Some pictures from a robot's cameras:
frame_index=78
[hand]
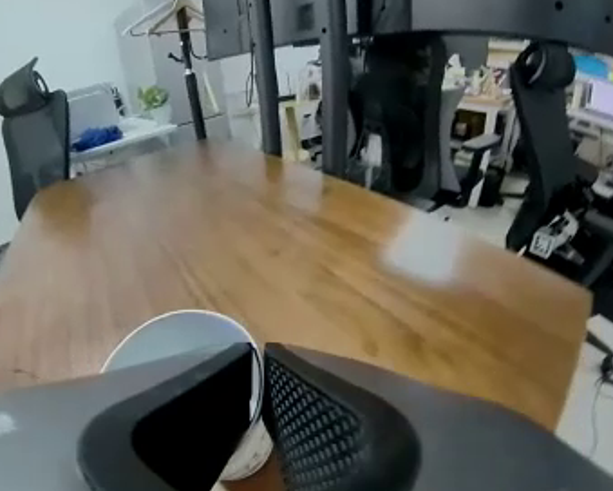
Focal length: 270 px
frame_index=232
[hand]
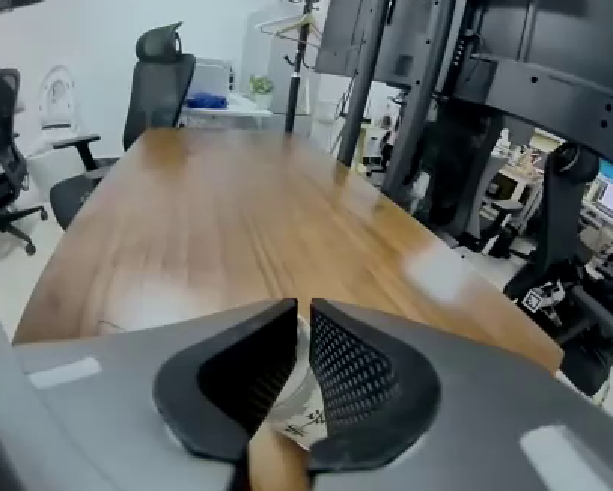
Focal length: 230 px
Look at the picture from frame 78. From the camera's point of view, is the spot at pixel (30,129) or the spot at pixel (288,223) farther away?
The farther one is the spot at pixel (30,129).
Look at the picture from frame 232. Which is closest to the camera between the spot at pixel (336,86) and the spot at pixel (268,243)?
The spot at pixel (268,243) is closer to the camera.
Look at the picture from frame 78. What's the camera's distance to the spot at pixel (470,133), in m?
It's roughly 2.530 meters from the lens.
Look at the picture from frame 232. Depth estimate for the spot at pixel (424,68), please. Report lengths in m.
Looks like 0.323 meters.
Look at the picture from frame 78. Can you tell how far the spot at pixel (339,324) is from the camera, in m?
Roughly 0.224 meters.
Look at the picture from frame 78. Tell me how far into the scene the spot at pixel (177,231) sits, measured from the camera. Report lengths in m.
It's 0.344 meters away.
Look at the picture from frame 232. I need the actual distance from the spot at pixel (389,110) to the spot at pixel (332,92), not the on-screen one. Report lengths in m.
Just about 0.595 meters.
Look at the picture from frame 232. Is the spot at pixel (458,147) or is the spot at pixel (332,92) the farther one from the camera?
Farther: the spot at pixel (332,92)
